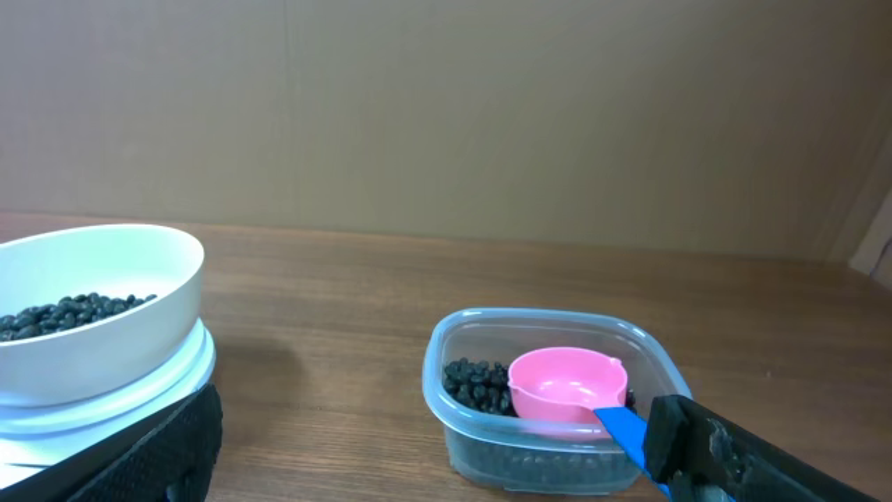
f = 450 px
When the pink scoop and the white bowl near <116, 260> are compared by distance to the fingertips, the closer is the pink scoop.
